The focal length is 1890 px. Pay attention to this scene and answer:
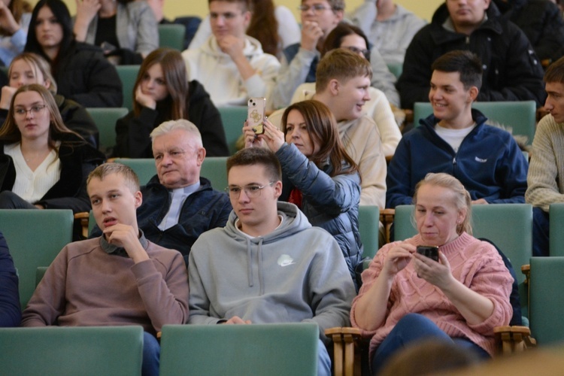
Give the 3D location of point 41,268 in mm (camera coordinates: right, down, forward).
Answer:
(-837, 279, 6574)

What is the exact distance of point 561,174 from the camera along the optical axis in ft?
25.6

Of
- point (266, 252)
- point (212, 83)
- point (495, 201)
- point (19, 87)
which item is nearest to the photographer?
point (266, 252)

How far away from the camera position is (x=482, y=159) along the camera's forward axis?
812cm

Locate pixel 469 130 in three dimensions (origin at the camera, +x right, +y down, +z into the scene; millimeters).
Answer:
(830, -254, 8344)

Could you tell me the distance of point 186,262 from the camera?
6621 mm

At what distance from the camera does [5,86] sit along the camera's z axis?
9.57 meters

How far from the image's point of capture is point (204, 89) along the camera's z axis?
9648 millimetres

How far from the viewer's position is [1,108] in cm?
952

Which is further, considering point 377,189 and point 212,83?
point 212,83

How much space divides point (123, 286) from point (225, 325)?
1078 mm

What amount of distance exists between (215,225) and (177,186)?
27 centimetres

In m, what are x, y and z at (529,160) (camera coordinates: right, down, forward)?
(1.16, -0.13, 8.80)

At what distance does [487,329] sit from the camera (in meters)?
5.59

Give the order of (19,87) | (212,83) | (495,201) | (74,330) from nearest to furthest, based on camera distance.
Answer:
(74,330)
(495,201)
(19,87)
(212,83)

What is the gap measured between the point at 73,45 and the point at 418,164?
131 inches

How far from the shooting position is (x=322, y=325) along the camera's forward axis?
585 centimetres

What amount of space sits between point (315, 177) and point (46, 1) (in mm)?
4789

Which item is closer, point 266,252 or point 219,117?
point 266,252

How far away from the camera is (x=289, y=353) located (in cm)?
516

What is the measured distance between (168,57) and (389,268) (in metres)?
4.01

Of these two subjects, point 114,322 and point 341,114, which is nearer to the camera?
point 114,322

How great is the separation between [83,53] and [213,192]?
154 inches
